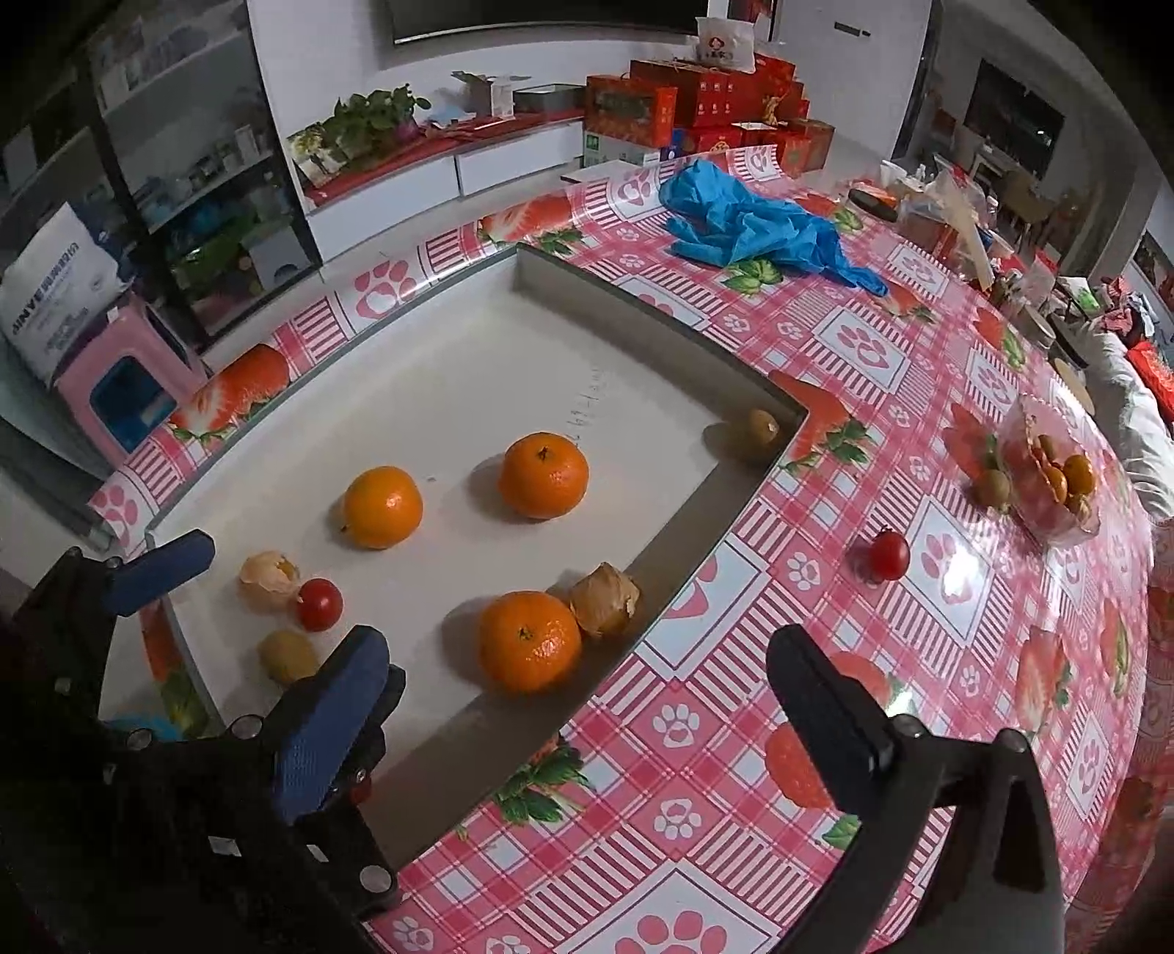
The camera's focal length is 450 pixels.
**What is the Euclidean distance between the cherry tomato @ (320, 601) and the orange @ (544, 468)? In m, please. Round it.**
0.11 m

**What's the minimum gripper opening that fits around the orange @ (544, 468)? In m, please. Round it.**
0.04 m

